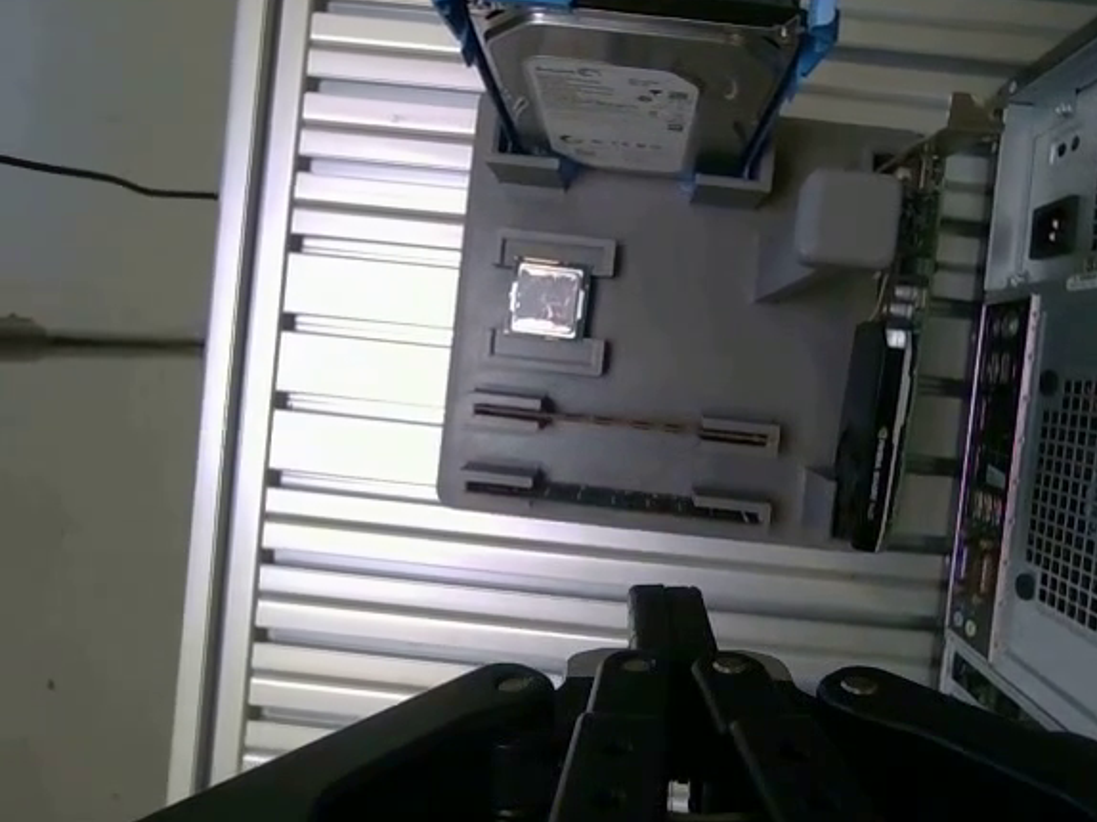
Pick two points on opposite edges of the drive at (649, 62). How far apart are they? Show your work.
Real span ≈ 10.8 cm
Endpoints: (460, 39), (797, 80)
Span in the image = √((797 - 460)² + (80 - 39)²) = 339 px
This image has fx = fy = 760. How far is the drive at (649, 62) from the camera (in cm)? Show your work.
Distance from the camera = focal length · real span / span in the image = 760 · 10.8 / 339 = 24.2 cm
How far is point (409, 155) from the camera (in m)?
0.371
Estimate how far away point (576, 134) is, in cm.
31.2
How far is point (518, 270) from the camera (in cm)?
35.4
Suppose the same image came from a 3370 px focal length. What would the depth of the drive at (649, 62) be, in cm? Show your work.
Distance from the camera = focal length · real span / span in the image = 3370 · 10.8 / 339 = 107.4 cm
